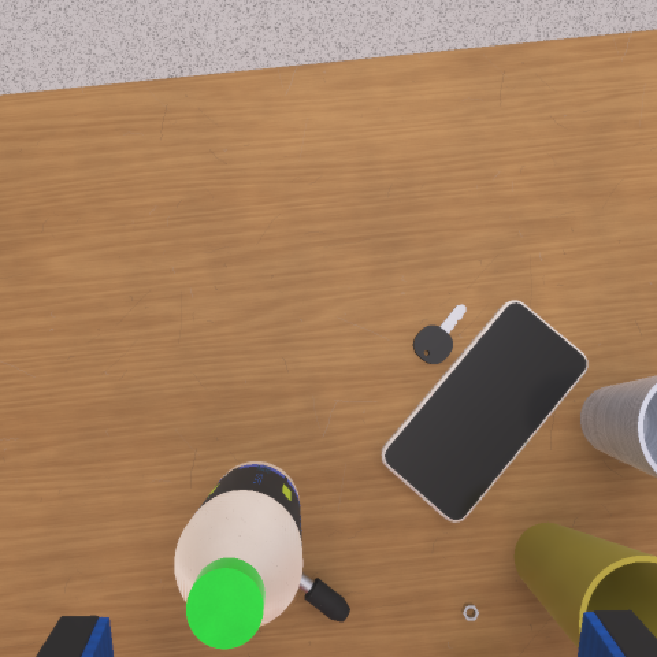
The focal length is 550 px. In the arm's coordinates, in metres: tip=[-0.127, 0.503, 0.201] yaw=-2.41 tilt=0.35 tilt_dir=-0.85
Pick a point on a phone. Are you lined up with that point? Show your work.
Phone: at (483, 411)
Spot straight below the gripper: (309, 460)
Offset right in the image: about 0.122 m
Offset up in the image: about 0.034 m
Image right, in the arm's axes = (cos(yaw), sin(yaw)) = (cos(-2.41), sin(-2.41)) = (-0.744, -0.668)
Image up, in the arm's axes = (-sin(yaw), cos(yaw)) = (0.668, -0.744)
Move = offset right * image right + offset up * image up = 0.122 * (-0.744, -0.668) + 0.034 * (0.668, -0.744) = (-0.068, -0.107) m
Goal = tip + move = (-0.127, 0.503) + (-0.068, -0.107) = (-0.195, 0.396) m
Length of the move = sqrt((-0.068)^2 + (-0.107)^2) = 0.127 m
Lined up (within 0.02 m)? 0.127 >= 0.02, so no
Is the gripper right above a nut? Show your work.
Nut: at (474, 613)
Spot straight below the gripper: (309, 460)
Offset right in the image: about 0.111 m
Offset up in the image: about -0.104 m
Image right, in the arm's axes = (cos(yaw), sin(yaw)) = (cos(-2.41), sin(-2.41)) = (-0.744, -0.668)
Image up, in the arm's axes = (-sin(yaw), cos(yaw)) = (0.668, -0.744)
Move = offset right * image right + offset up * image up = 0.111 * (-0.744, -0.668) + (-0.104) * (0.668, -0.744) = (-0.152, 0.003) m
Goal = tip + move = (-0.127, 0.503) + (-0.152, 0.003) = (-0.279, 0.506) m
Length of the move = sqrt((-0.152)^2 + 0.003^2) = 0.152 m
Lined up (within 0.02 m)? 0.152 >= 0.02, so no
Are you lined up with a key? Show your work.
Key: at (437, 338)
Spot straight below the gripper: (309, 460)
Offset right in the image: about 0.092 m
Offset up in the image: about 0.086 m
Image right, in the arm's axes = (cos(yaw), sin(yaw)) = (cos(-2.41), sin(-2.41)) = (-0.744, -0.668)
Image up, in the arm's axes = (-sin(yaw), cos(yaw)) = (0.668, -0.744)
Move = offset right * image right + offset up * image up = 0.092 * (-0.744, -0.668) + 0.086 * (0.668, -0.744) = (-0.011, -0.125) m
Goal = tip + move = (-0.127, 0.503) + (-0.011, -0.125) = (-0.138, 0.378) m
Length of the move = sqrt((-0.011)^2 + (-0.125)^2) = 0.125 m
Lined up (within 0.02 m)? 0.125 >= 0.02, so no
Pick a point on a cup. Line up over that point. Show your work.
Cup: at (635, 586)
Spot straight below the gripper: (309, 460)
Offset right in the image: about 0.191 m
Offset up in the image: about -0.067 m
Image right, in the arm's axes = (cos(yaw), sin(yaw)) = (cos(-2.41), sin(-2.41)) = (-0.744, -0.668)
Image up, in the arm's axes = (-sin(yaw), cos(yaw)) = (0.668, -0.744)
Move = offset right * image right + offset up * image up = 0.191 * (-0.744, -0.668) + (-0.067) * (0.668, -0.744) = (-0.187, -0.078) m
Goal = tip + move = (-0.127, 0.503) + (-0.187, -0.078) = (-0.314, 0.425) m
Length of the move = sqrt((-0.187)^2 + (-0.078)^2) = 0.203 m
Lined up to begin with (within 0.02 m)? 0.203 >= 0.02, so no
